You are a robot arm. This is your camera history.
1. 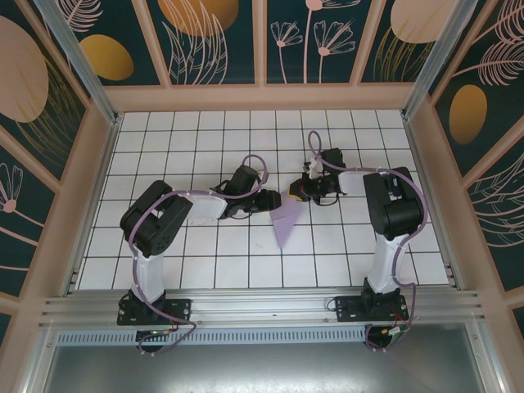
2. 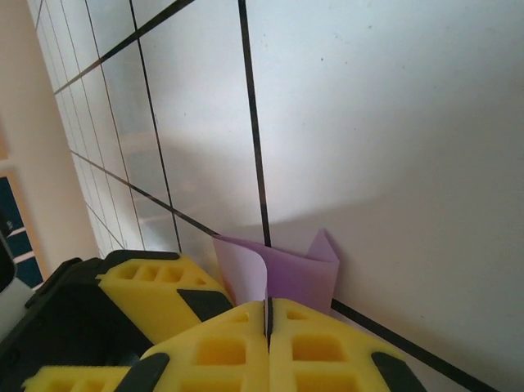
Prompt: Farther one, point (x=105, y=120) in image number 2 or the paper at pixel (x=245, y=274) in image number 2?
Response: point (x=105, y=120) in image number 2

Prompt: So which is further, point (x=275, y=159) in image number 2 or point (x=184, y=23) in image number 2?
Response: point (x=184, y=23) in image number 2

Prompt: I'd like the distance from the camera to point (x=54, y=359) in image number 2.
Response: 142 mm

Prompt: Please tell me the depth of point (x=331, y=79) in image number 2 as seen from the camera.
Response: 77 mm

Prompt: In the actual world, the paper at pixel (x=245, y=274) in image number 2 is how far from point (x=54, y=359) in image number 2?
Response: 94 mm

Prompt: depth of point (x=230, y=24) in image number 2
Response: 103 mm

